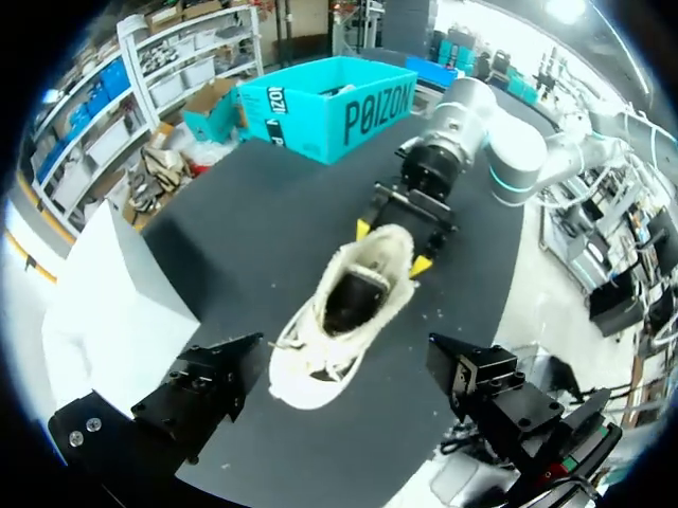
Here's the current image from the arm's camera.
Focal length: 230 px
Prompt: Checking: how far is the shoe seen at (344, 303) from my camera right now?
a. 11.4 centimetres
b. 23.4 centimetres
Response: b

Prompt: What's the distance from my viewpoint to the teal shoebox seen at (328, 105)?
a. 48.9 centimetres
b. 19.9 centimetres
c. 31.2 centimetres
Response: c

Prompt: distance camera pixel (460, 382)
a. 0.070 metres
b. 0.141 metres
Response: a

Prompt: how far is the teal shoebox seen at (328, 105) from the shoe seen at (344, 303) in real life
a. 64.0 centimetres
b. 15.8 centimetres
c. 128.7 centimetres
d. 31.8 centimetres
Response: d

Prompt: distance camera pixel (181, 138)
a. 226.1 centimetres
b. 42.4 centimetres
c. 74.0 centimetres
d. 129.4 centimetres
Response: d

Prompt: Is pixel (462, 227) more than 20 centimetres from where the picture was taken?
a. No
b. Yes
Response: b

